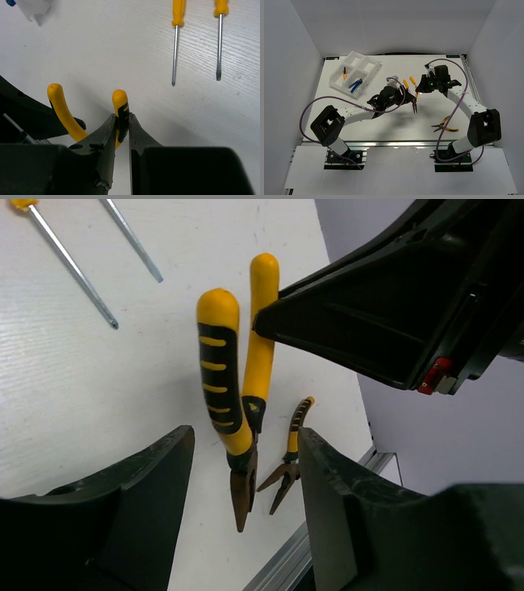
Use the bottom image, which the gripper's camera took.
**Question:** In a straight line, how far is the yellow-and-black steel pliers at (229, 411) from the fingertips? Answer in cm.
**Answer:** 3.1 cm from the fingertips.

